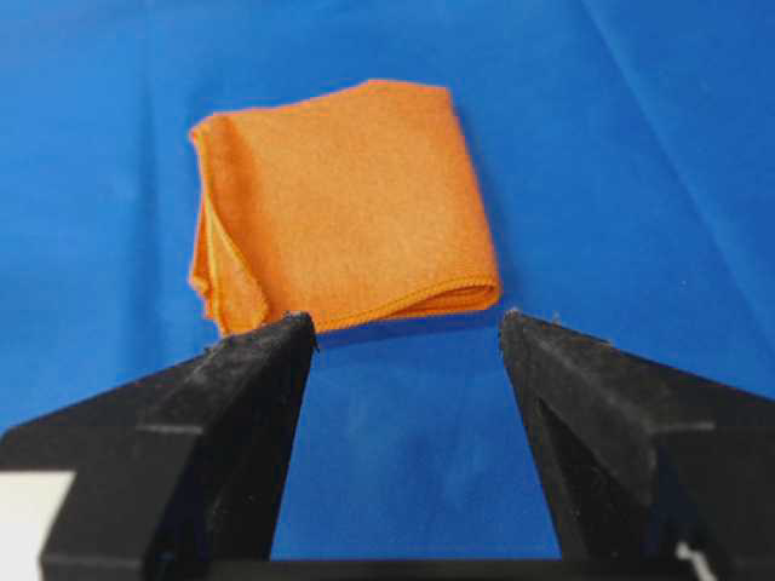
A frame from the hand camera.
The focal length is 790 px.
Query: Width of the cloth located at column 343, row 217 please. (Unit: inches)
Result: 5.5 inches
